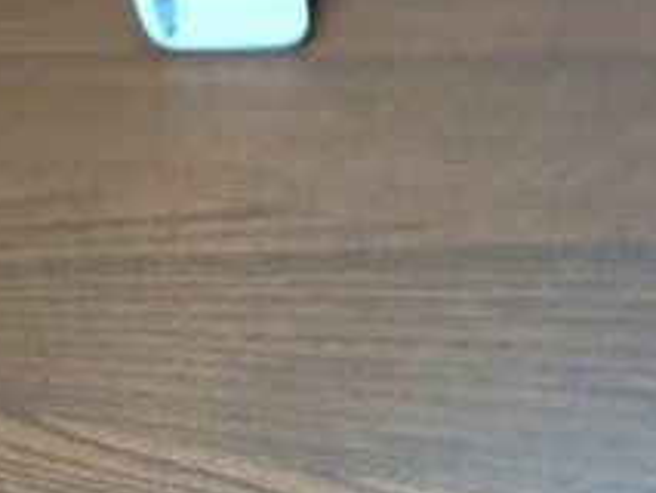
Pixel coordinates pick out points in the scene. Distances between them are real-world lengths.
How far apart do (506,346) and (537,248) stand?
4.7cm

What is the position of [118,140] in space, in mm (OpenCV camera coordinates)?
(-108, -55, 509)

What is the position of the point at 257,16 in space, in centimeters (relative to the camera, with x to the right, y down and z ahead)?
(-3.7, -11.3, 50.4)

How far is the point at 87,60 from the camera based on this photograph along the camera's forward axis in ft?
1.794

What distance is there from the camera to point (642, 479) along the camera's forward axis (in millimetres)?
377

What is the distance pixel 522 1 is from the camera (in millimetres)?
513

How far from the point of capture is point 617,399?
0.395m

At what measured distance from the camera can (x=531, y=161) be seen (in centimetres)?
46.0

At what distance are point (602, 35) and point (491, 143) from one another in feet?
0.246

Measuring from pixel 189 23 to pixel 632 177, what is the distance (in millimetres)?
224

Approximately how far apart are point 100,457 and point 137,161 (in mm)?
158

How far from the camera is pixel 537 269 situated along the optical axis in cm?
43.0

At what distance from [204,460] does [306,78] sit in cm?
20.4

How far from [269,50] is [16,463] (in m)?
0.244

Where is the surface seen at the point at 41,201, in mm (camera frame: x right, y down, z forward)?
(-146, -23, 495)

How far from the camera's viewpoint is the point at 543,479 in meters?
0.382

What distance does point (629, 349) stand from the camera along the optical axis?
1.329 feet

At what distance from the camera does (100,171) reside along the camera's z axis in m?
0.501
